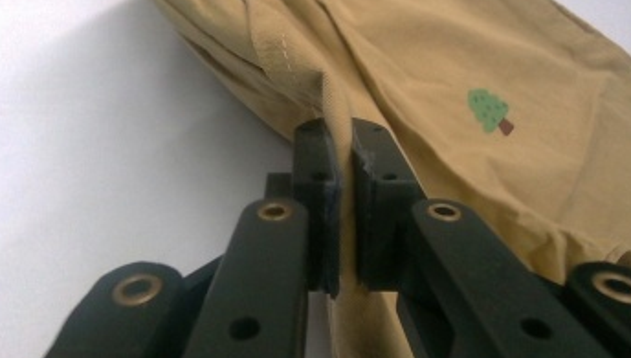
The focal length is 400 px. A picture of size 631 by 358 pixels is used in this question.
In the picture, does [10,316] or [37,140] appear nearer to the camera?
[10,316]

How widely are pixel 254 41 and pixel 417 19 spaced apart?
0.139 metres

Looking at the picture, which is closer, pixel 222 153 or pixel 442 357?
pixel 442 357

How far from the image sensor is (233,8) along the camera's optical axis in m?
0.131

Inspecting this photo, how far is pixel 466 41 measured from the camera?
239 millimetres

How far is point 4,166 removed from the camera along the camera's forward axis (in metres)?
0.146

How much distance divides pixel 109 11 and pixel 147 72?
1.54 inches

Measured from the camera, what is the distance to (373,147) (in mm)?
103

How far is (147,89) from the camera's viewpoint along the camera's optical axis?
0.177 meters

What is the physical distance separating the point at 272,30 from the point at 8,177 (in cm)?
11.2

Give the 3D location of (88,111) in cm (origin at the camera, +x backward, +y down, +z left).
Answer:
(-16.4, -2.8, 9.4)

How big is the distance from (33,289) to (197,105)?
95mm

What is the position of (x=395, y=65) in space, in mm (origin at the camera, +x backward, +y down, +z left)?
(-216, -61, -43)

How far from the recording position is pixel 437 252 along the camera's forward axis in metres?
0.068

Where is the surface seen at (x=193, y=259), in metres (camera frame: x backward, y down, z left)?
(-0.149, 0.031, 0.046)

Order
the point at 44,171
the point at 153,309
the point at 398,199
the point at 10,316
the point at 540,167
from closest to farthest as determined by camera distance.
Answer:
the point at 153,309 → the point at 398,199 → the point at 10,316 → the point at 44,171 → the point at 540,167

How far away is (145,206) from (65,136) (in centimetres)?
4.4

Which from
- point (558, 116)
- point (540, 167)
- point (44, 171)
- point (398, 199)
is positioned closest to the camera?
point (398, 199)

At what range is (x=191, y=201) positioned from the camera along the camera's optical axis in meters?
0.160

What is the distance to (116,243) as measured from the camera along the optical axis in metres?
0.145

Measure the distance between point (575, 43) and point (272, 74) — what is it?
239 mm

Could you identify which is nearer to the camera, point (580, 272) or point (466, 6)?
point (580, 272)

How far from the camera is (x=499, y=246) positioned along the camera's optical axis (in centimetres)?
7.0
